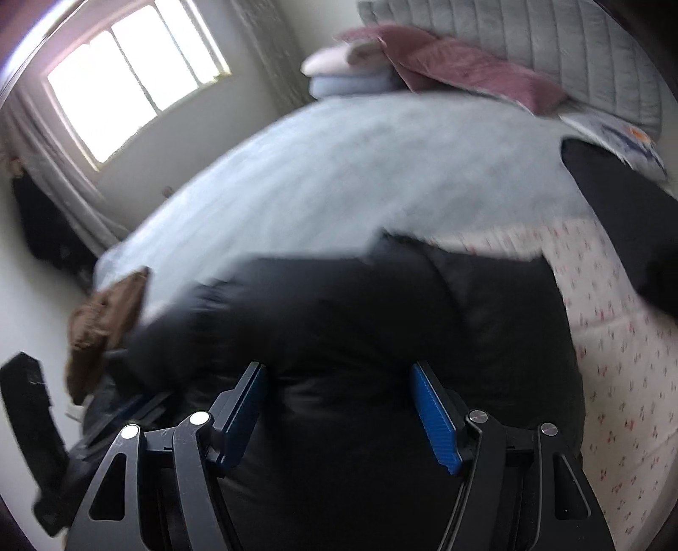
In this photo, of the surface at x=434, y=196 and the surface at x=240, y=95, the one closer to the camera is the surface at x=434, y=196.
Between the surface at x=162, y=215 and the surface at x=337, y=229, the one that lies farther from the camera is the surface at x=162, y=215.
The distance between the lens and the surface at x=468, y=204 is 14.8 inches.
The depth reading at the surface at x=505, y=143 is 17.8 inches.
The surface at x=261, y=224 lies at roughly 20.8 inches from the camera.
